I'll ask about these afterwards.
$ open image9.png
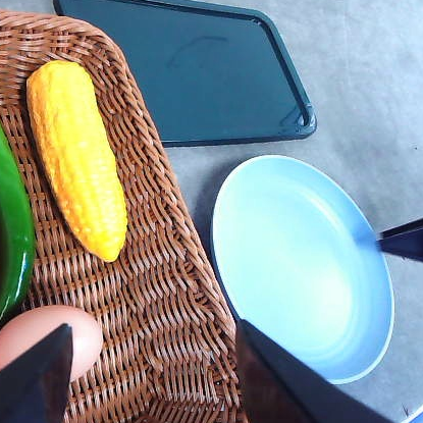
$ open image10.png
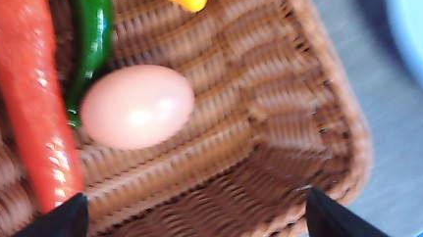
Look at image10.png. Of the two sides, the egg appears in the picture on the left.
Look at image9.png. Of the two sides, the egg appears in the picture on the left.
